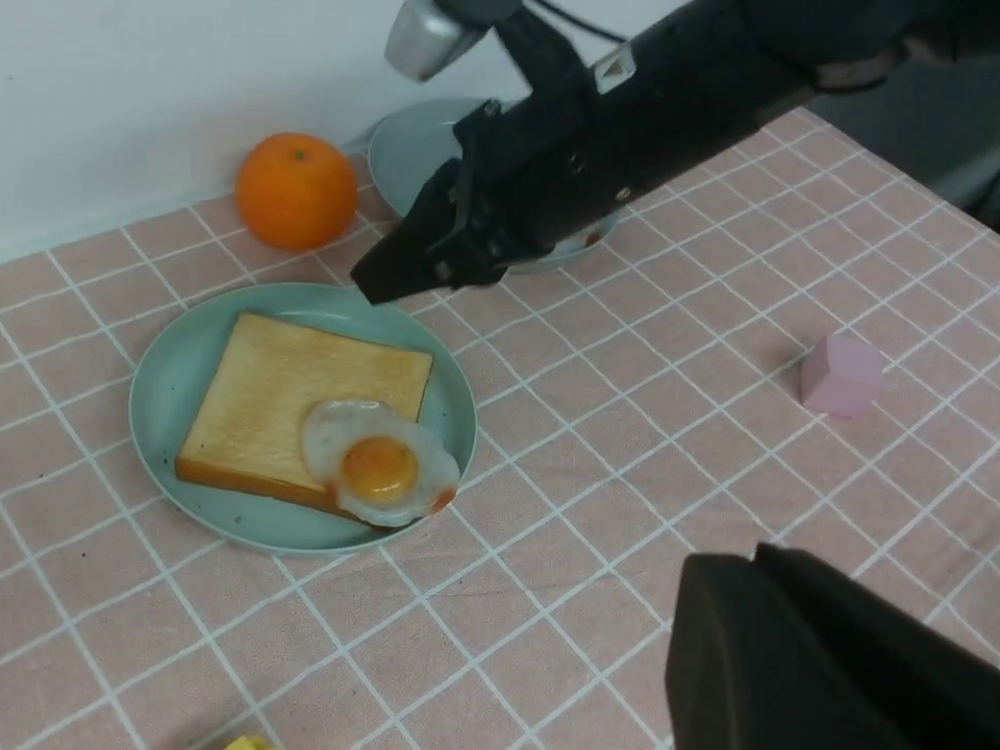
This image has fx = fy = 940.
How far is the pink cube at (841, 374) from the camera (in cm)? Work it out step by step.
Physical span ≈ 5.3 cm
Endpoints: (832, 415), (851, 338)
Span in pixels = √((851 − 832)² + (415 − 338)²) = 79 px
Distance from the camera = focal length × physical span ÷ span in pixels = 940 × 5.3 ÷ 79 = 63.1 cm
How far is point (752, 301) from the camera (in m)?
0.695
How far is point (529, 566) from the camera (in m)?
0.501
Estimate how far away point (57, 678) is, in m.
0.419
